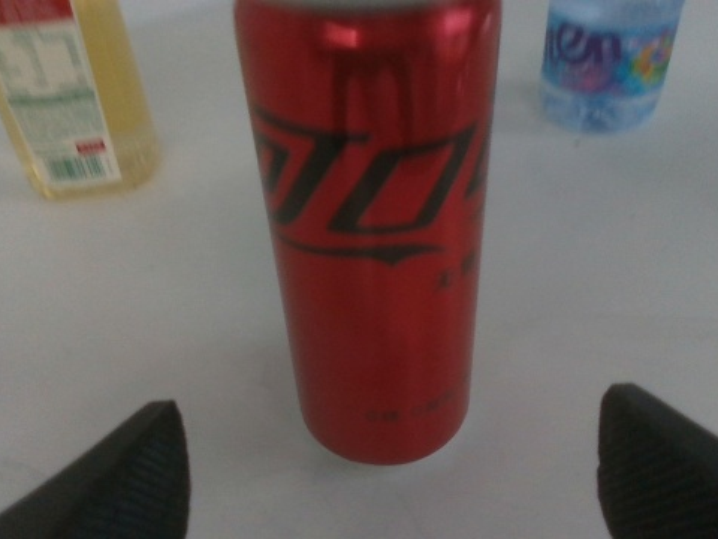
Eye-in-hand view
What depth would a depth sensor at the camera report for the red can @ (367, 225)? 5.7 inches
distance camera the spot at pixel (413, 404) 7.4 inches
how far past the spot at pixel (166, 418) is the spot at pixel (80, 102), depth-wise 7.8 inches
